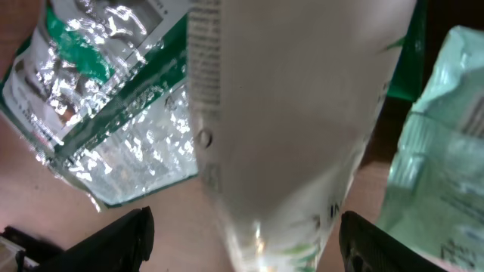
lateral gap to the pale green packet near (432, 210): Right 6.7 centimetres
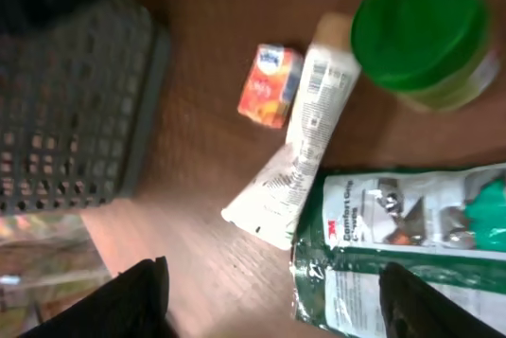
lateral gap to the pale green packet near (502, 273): Right 13.9 centimetres
